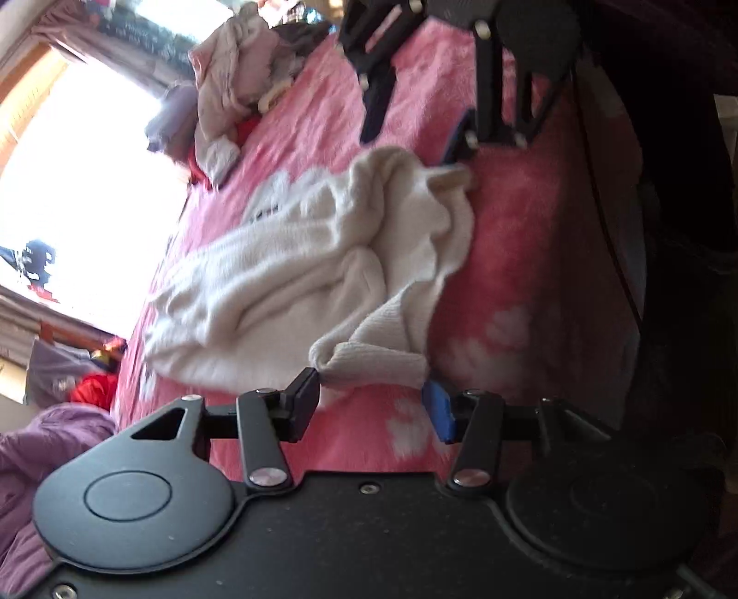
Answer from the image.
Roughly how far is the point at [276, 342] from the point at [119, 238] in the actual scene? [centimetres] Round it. 319 centimetres
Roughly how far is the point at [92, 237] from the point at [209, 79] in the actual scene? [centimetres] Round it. 277 centimetres
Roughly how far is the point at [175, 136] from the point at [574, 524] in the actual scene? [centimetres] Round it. 92 centimetres
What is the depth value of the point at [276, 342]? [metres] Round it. 0.21 metres
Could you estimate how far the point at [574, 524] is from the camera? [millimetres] 40 millimetres
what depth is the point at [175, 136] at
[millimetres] 669 millimetres
